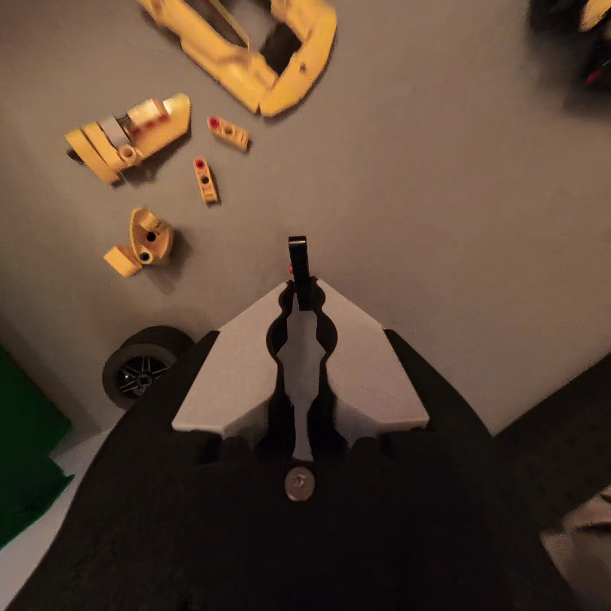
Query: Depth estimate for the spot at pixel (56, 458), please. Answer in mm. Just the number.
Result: 167
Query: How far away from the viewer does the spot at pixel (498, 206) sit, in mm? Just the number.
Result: 187
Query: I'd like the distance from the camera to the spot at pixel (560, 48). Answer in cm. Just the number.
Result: 17.4
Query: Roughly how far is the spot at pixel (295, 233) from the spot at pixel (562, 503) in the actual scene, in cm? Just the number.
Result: 32.4
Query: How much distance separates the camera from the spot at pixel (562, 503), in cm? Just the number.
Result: 22.4
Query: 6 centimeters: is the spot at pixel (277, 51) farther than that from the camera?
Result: Yes
